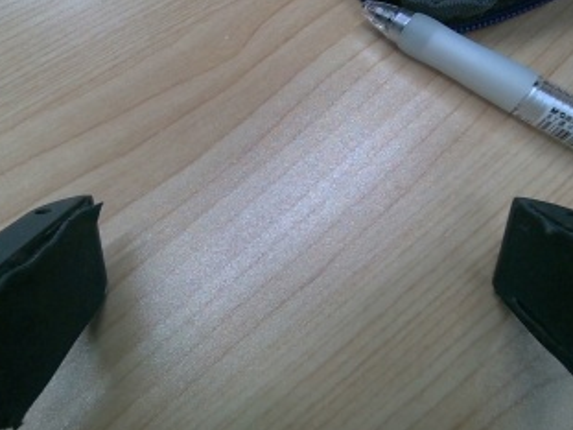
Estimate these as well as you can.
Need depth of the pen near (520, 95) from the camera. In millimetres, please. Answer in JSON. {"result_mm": 114}
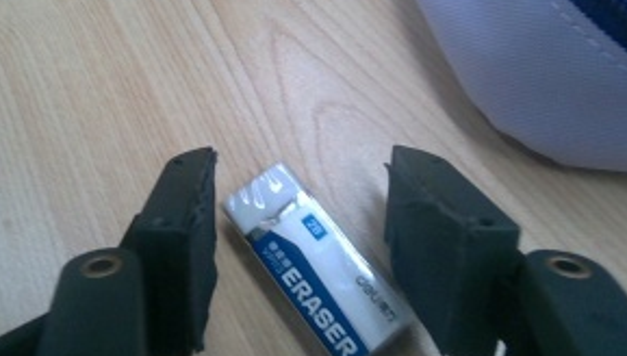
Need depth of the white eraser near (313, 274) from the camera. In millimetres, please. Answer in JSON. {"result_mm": 99}
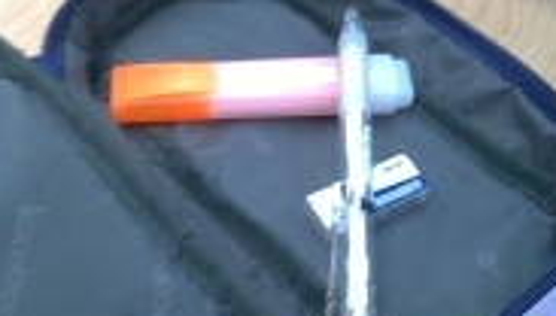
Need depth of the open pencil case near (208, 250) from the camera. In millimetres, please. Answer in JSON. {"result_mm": 207}
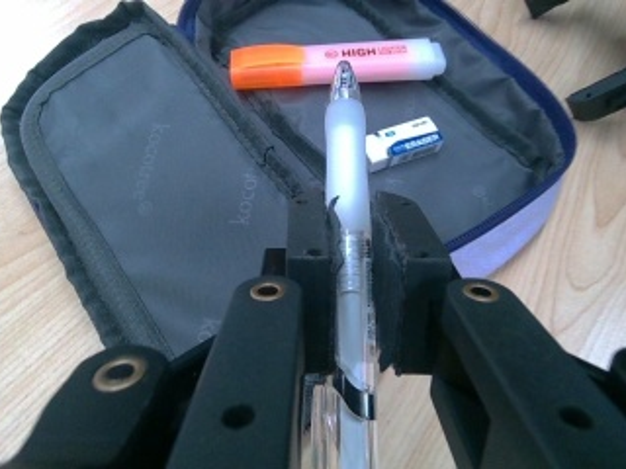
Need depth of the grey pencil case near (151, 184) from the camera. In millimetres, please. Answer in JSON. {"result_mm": 193}
